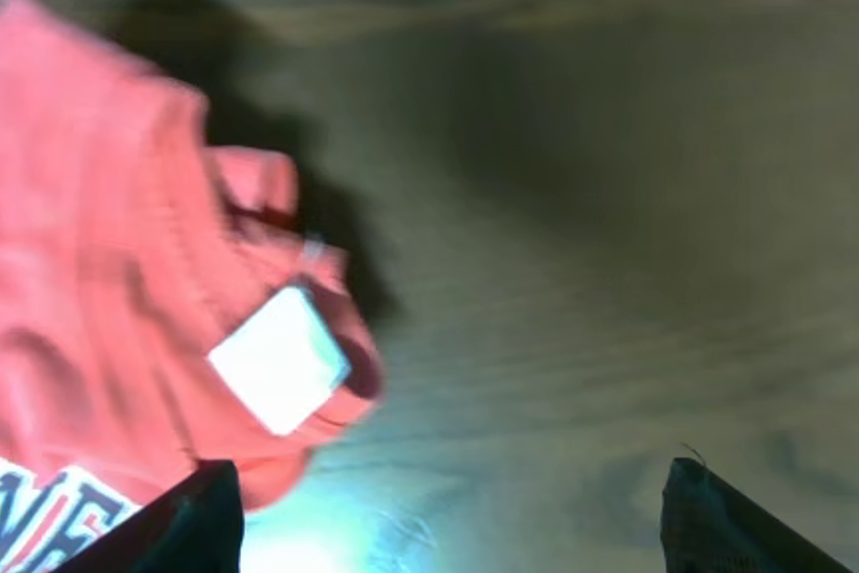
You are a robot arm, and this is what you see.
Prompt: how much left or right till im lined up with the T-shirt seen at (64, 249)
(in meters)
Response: 0.115 meters left to line up with the T-shirt seen at (64, 249).

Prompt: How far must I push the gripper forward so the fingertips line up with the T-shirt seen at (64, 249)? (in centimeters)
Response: Estimated 10.3 centimeters.

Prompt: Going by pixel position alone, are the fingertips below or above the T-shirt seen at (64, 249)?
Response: The fingertips appear below the T-shirt seen at (64, 249) in the photo.

